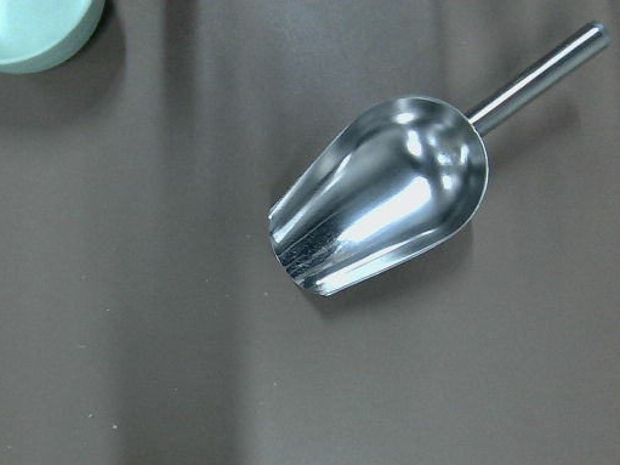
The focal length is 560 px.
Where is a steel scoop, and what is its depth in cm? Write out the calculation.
Position in the image: (398, 182)
Endpoints: (418, 96), (475, 211)
Size in pixels = √((475 - 418)² + (211 - 96)²) = 128 px
Actual size ≈ 8.3 cm
Distance = focal length × actual size / size in pixels = 560 × 8.3 / 128 = 36.3 cm
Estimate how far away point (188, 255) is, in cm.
41.3
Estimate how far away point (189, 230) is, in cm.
41.4
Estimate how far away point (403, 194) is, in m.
0.365
